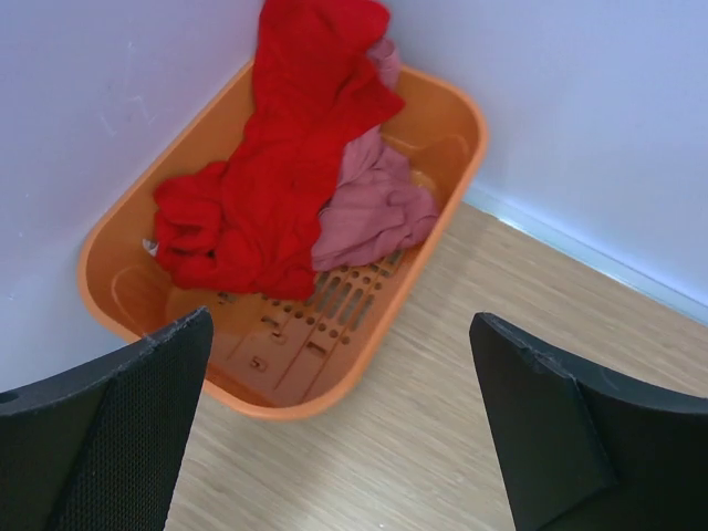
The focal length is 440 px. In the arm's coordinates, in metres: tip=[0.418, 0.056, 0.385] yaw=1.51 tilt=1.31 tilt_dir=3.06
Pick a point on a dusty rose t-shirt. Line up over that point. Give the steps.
Dusty rose t-shirt: at (382, 205)
Where the gripper would land: (331, 401)
Error right in the image ≈ 0.063 m
Error up in the image ≈ 0.253 m
Image right, in the arm's axes = (cos(yaw), sin(yaw)) = (cos(1.51), sin(1.51)) = (0.061, 0.998)
Image up, in the arm's axes = (-sin(yaw), cos(yaw)) = (-0.998, 0.061)
Move = error right × image right + error up × image up = 0.063 × (0.061, 0.998) + 0.253 × (-0.998, 0.061) = (-0.249, 0.078) m
Goal = tip + move = (0.418, 0.056) + (-0.249, 0.078) = (0.169, 0.134) m
Distance to move = √((-0.249)² + 0.078²) = 0.261 m
Lined up to begin with (within 0.02 m)? 0.261 ≥ 0.02, so no
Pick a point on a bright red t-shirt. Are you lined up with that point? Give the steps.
Bright red t-shirt: at (266, 188)
Where the gripper would land: (331, 401)
Error right in the image ≈ -0.077 m
Error up in the image ≈ 0.246 m
Image right, in the arm's axes = (cos(yaw), sin(yaw)) = (cos(1.51), sin(1.51)) = (0.061, 0.998)
Image up, in the arm's axes = (-sin(yaw), cos(yaw)) = (-0.998, 0.061)
Move = error right × image right + error up × image up = -0.077 × (0.061, 0.998) + 0.246 × (-0.998, 0.061) = (-0.250, -0.062) m
Goal = tip + move = (0.418, 0.056) + (-0.250, -0.062) = (0.168, -0.006) m
Distance to move = √((-0.250)² + (-0.062)²) = 0.258 m
Lined up (within 0.02 m)? 0.258 ≥ 0.02, so no
